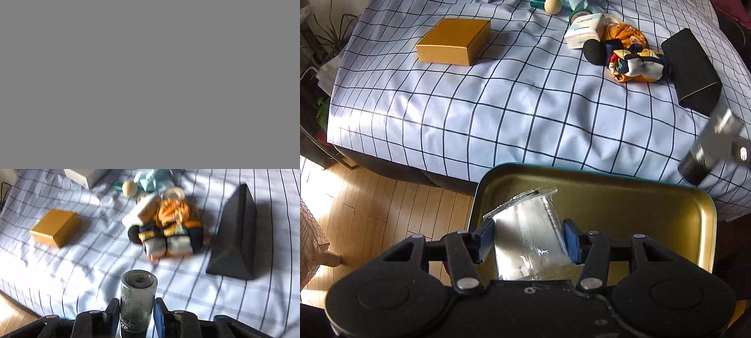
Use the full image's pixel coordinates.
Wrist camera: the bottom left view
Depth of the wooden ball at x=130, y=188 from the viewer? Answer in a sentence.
I'd say 423 millimeters.

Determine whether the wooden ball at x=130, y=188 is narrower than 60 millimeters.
Yep.

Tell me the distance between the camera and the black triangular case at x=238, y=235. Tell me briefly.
Depth: 212 millimeters.

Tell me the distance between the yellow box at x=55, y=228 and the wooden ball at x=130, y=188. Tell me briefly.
~186 millimeters

